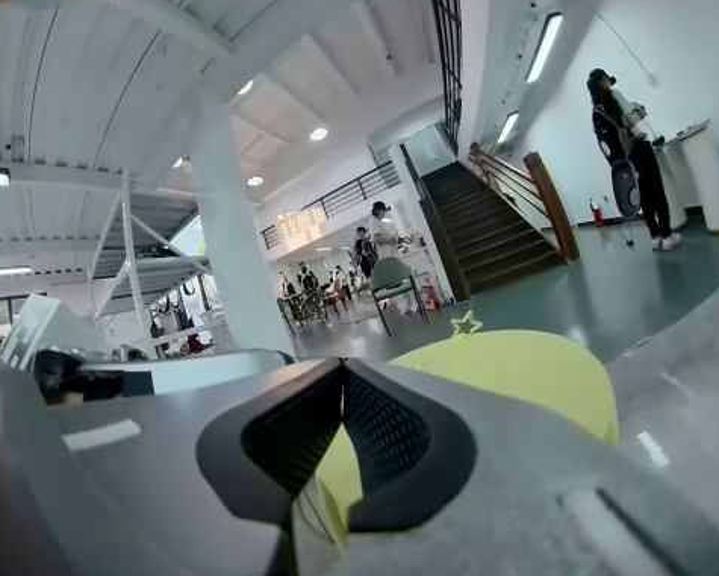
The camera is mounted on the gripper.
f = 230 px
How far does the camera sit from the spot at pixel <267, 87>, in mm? 4122 mm
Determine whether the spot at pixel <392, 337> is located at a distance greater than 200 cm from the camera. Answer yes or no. yes
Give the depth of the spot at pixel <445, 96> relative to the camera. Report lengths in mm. 3790 mm
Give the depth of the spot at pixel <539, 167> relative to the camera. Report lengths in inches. 77.3 in
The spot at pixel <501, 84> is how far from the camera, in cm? 211.9 cm
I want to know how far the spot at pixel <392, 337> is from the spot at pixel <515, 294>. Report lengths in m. 1.300 m
